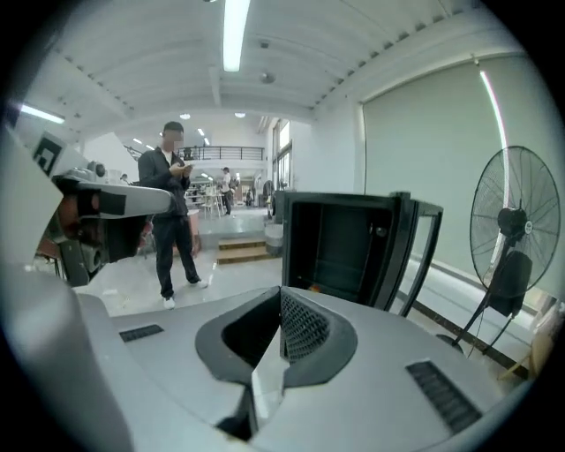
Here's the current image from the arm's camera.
The spot at [274, 241] appears at a camera distance of 2.05 m.
The camera sees the spot at [267, 243] at a depth of 2.13 m.
Measured from the camera, the spot at [297, 184] is 3.39 m away.
Of the two, the spot at [350, 121] and the spot at [290, 111], the farther is the spot at [290, 111].
Looking at the spot at [229, 234] and the spot at [212, 190], the one further back is the spot at [212, 190].
distance from the spot at [350, 121] to the spot at [229, 234] is roughly 2.83 m
